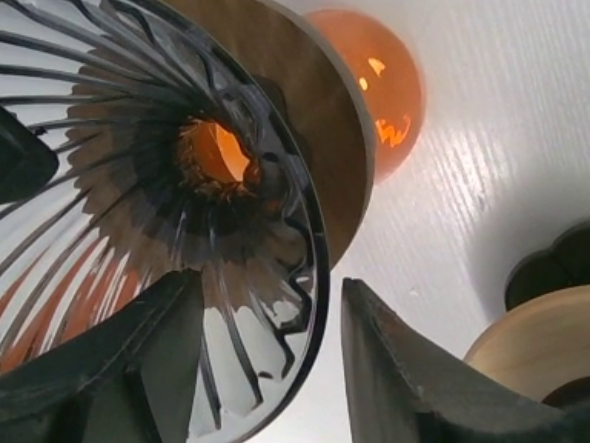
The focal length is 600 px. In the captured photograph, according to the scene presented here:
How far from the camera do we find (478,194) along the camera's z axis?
29.9cm

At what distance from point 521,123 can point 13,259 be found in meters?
0.224

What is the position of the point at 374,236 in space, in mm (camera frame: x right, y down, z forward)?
(42, 8, 324)

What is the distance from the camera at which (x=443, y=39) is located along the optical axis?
27.9 cm

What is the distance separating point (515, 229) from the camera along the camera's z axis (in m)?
0.299

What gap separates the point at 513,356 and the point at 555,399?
0.068 ft

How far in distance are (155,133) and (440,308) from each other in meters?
0.204

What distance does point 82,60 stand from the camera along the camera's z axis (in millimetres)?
152

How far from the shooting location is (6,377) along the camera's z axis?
0.271 ft

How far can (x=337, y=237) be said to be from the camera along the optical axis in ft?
0.562

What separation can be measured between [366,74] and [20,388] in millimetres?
236

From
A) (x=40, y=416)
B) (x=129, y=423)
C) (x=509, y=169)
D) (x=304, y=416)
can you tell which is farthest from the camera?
(x=304, y=416)

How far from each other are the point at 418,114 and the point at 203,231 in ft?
0.486

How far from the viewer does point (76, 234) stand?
0.181 meters

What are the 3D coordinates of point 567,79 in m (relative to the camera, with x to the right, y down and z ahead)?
(0.122, -0.064, 0.268)

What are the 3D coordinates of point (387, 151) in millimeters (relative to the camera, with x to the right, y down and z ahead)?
(45, -34, 292)

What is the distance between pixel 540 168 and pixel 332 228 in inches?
6.23

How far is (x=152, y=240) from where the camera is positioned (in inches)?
7.42

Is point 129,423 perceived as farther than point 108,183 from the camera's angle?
No

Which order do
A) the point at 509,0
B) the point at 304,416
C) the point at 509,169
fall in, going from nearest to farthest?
the point at 509,0 → the point at 509,169 → the point at 304,416

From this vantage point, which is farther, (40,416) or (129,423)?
(129,423)

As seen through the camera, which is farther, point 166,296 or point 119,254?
point 119,254

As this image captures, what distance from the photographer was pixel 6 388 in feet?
0.253
